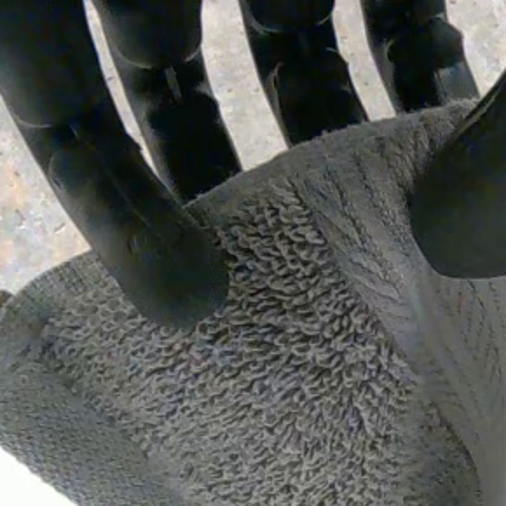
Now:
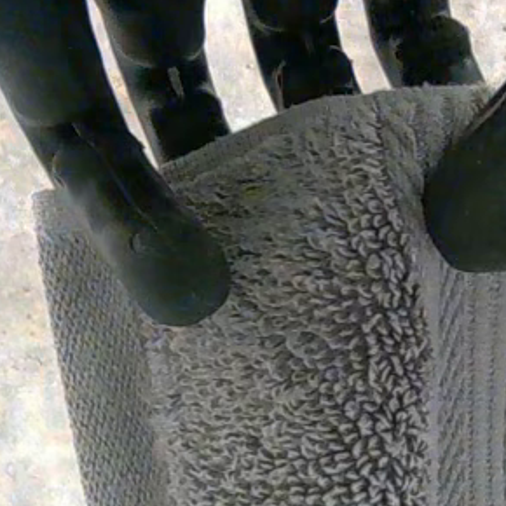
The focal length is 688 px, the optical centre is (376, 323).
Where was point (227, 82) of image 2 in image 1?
out of view
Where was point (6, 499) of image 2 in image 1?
out of view
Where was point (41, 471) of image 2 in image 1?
out of view
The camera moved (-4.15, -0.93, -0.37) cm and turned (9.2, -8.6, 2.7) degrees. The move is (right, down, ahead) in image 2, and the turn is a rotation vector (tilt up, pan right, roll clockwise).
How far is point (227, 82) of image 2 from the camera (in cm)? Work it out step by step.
Match in image 1: out of view, so can't triangulate
Depth: about 62.0 cm
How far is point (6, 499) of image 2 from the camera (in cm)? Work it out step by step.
Match in image 1: out of view, so can't triangulate
Depth: about 60.4 cm
